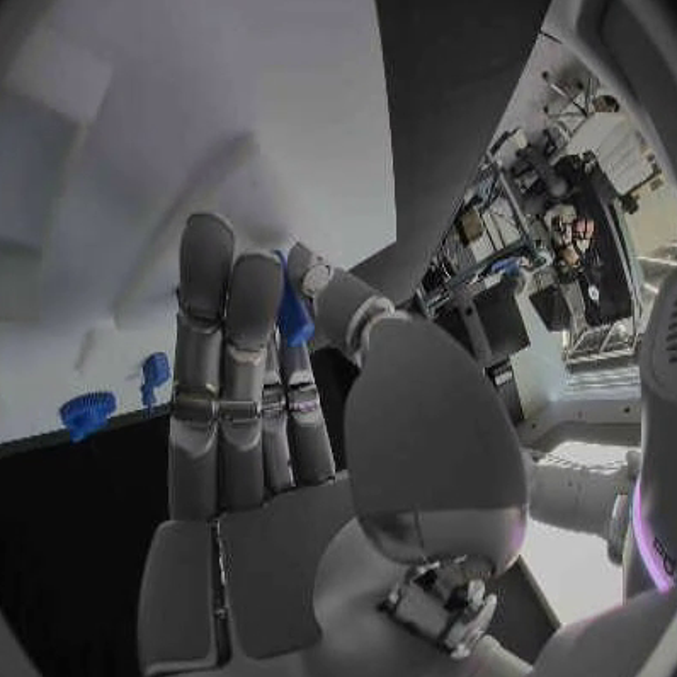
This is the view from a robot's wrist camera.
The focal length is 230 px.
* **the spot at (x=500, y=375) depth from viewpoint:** 2.664 m
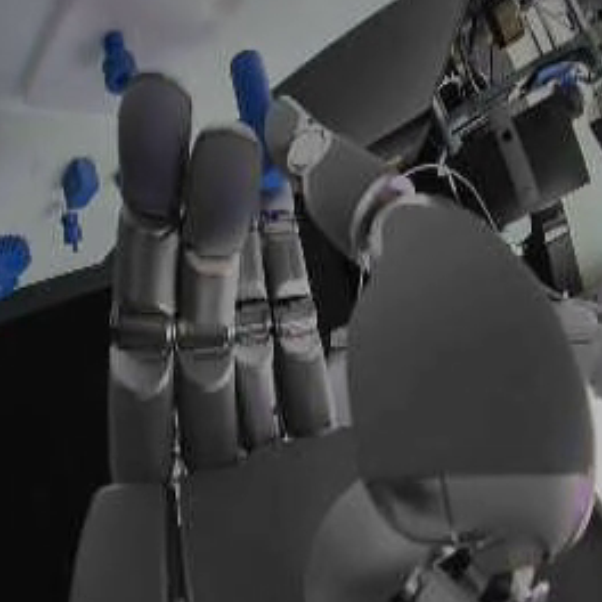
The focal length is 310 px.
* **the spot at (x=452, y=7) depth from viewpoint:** 0.194 m
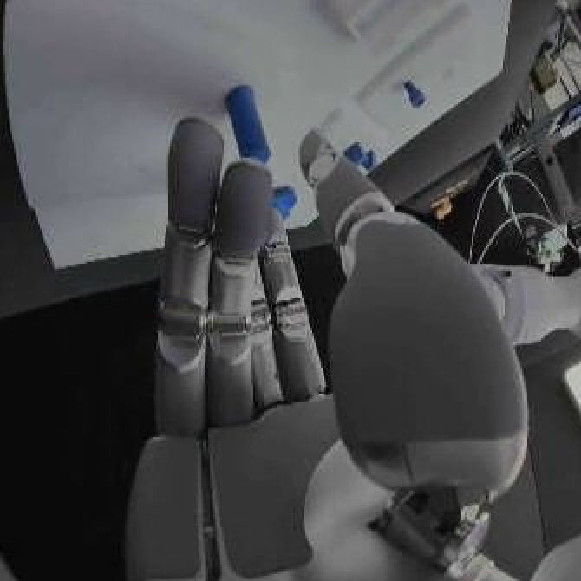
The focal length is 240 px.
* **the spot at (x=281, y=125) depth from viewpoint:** 0.168 m
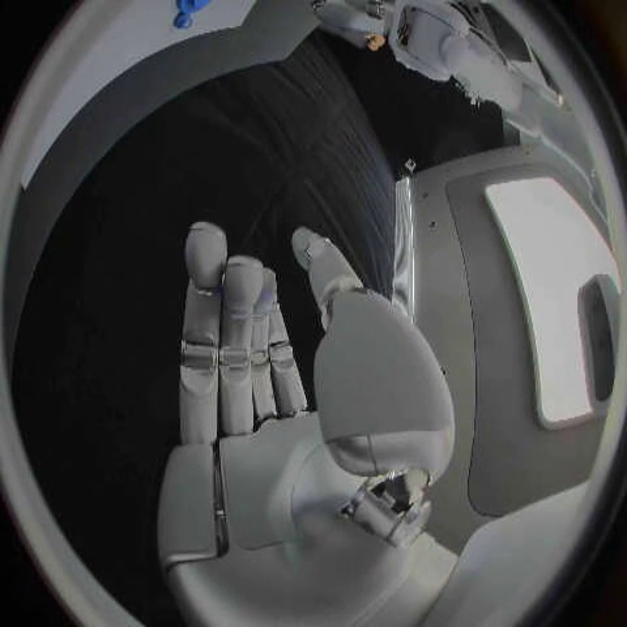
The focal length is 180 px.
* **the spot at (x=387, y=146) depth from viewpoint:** 2.060 m
